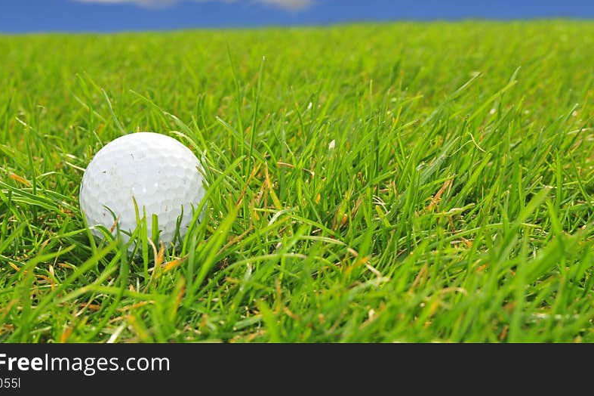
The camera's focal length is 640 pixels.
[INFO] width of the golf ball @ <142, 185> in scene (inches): 1.7
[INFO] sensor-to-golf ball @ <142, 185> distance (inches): 8.7
